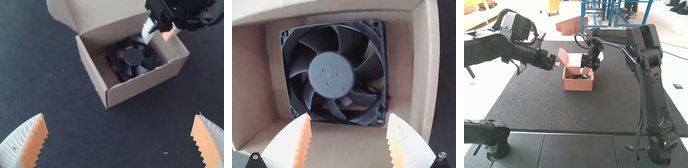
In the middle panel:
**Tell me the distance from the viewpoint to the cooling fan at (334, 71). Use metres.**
roughly 0.161 m

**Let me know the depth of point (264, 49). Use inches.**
roughly 8.0 in

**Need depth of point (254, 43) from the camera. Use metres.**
roughly 0.184 m

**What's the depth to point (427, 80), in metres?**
roughly 0.093 m

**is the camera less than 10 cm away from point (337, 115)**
no

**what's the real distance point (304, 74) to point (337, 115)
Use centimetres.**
roughly 5.6 cm

